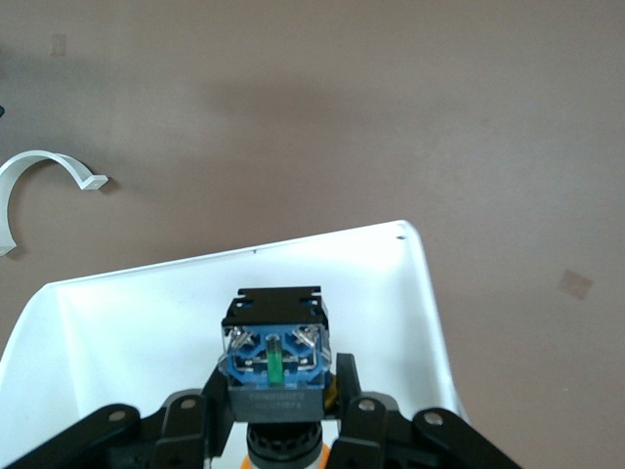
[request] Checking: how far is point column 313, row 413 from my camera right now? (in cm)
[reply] 12.6 centimetres
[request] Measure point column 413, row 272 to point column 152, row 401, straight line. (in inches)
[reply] 8.2 inches
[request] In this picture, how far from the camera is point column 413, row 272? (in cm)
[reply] 22.5 centimetres
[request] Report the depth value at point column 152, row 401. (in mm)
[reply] 274 millimetres
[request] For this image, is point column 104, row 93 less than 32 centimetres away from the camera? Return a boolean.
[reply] false
